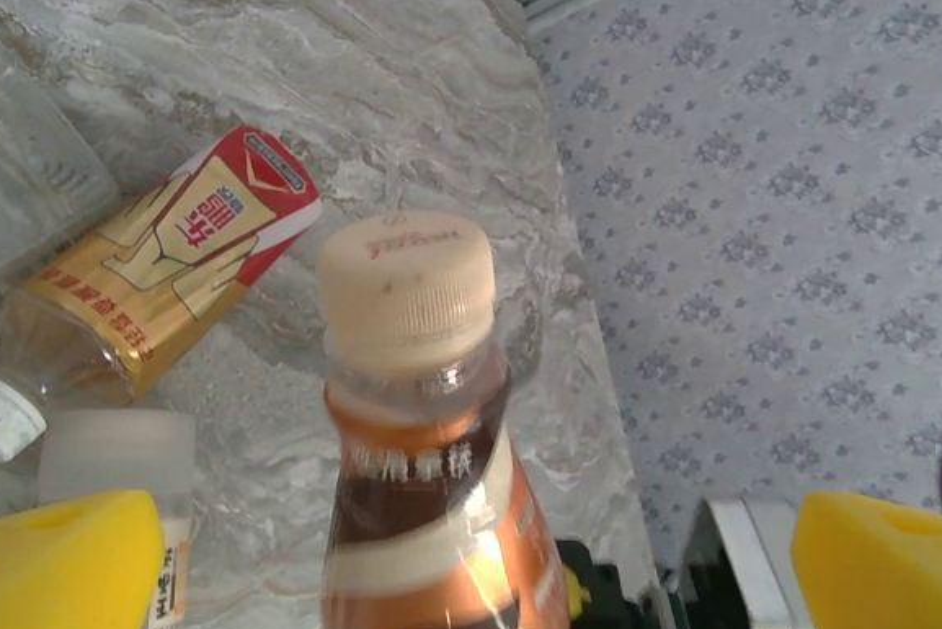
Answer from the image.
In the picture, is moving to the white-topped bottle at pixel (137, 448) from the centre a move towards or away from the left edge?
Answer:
towards
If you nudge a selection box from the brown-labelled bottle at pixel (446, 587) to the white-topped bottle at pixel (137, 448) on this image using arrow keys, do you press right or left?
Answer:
left
